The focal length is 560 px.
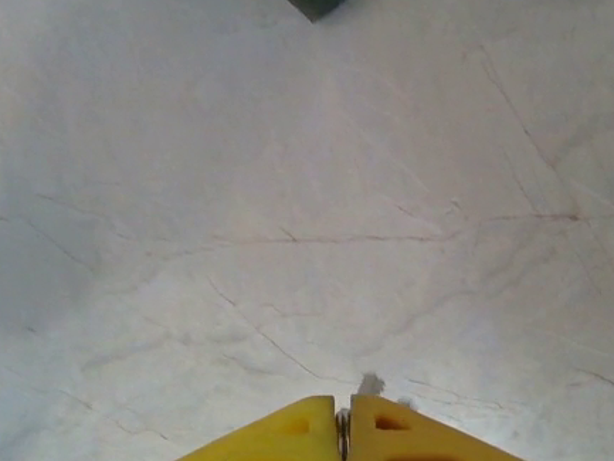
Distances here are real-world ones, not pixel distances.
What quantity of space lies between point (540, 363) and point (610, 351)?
2.0 centimetres

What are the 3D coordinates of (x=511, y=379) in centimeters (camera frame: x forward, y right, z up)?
(16.9, 6.3, -4.6)

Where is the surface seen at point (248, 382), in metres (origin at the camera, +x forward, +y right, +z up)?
(0.223, -0.023, -0.060)

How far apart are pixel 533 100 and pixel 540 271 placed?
0.05m

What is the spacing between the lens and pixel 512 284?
0.546 ft

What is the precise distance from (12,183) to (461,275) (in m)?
0.24

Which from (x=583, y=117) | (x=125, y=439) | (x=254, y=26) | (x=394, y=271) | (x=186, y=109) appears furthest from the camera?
(x=125, y=439)

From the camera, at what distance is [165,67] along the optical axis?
0.766 ft

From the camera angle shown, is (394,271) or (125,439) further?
(125,439)

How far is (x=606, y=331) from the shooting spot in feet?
0.51

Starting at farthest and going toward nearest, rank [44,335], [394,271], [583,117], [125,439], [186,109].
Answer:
[44,335] → [125,439] → [186,109] → [394,271] → [583,117]

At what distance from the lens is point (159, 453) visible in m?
0.25

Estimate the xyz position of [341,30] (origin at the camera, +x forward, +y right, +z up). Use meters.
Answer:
(0.190, 0.012, 0.069)

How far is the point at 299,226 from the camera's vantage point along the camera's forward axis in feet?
0.67

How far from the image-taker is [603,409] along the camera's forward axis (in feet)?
0.51

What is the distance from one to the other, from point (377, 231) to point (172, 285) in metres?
0.10

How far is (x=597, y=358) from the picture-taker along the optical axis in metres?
0.15

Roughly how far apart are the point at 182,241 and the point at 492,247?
0.13 metres

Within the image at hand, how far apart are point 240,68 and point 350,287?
93mm

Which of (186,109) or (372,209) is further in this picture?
(186,109)

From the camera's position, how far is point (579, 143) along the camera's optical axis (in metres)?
0.15

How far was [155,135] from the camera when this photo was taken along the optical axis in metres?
0.24

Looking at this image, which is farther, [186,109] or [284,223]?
[186,109]
